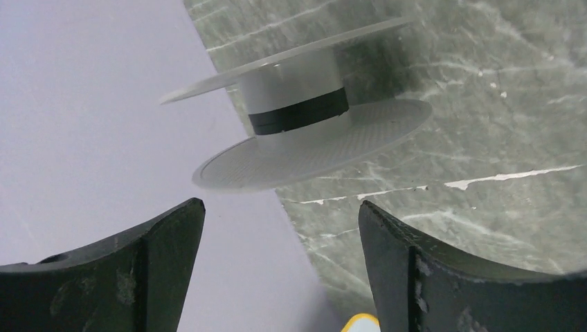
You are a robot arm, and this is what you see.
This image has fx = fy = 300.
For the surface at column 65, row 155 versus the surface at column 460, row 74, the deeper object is the surface at column 65, row 155.
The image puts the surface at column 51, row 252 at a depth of 32.5 centimeters.
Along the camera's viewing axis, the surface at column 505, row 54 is 22.2 centimeters out.
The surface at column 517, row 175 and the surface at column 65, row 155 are 46.6 centimeters apart.
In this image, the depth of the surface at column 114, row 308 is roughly 7.5 centimeters.
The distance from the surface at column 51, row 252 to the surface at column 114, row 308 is 33.8 centimeters.
